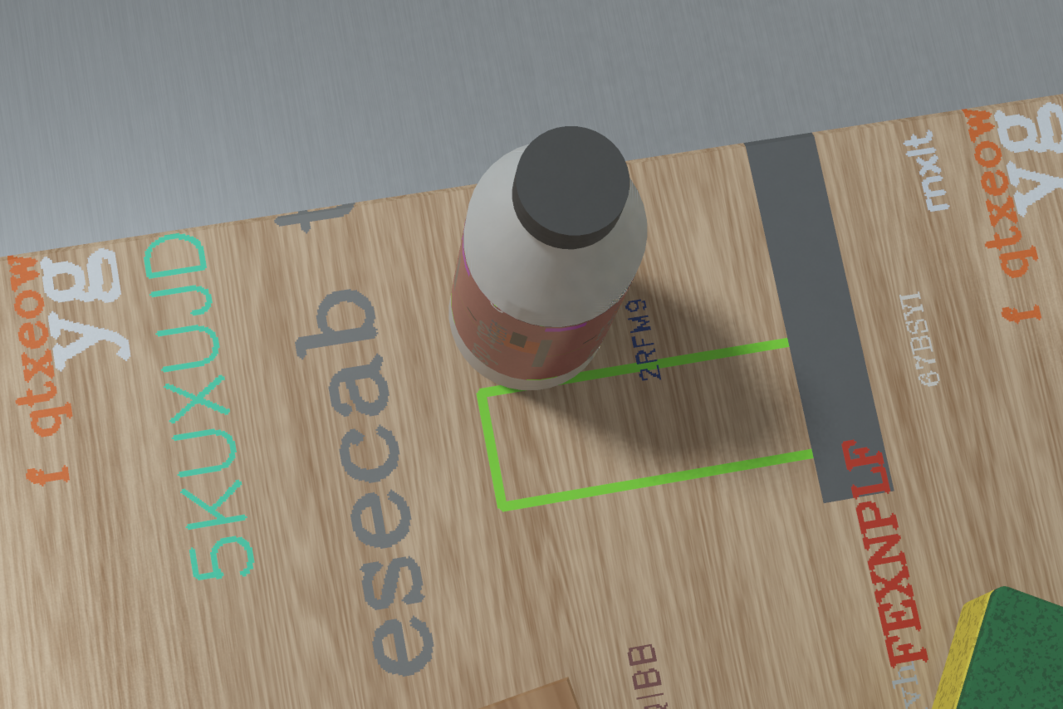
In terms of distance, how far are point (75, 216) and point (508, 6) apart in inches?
14.12

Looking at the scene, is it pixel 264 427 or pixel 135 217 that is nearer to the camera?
pixel 264 427

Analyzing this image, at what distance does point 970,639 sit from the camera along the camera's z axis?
2.244 ft

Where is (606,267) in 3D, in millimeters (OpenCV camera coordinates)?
(20, -24, 614)

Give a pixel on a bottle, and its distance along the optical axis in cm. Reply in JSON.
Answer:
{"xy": [546, 258], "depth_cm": 60.5}

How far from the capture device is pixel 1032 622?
0.674m

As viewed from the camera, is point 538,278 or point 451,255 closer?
point 538,278

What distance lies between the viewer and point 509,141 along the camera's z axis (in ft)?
5.487

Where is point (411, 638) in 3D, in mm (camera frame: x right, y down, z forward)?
(-37, 88, 694)

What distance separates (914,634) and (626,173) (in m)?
0.204

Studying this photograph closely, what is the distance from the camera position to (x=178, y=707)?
0.683 m

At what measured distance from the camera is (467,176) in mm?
1663

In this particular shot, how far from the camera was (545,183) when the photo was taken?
1.926ft

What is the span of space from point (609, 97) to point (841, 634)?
1.021 metres

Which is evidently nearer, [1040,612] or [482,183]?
[482,183]

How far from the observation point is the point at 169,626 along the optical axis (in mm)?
689

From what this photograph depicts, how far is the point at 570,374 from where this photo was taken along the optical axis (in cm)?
70.8
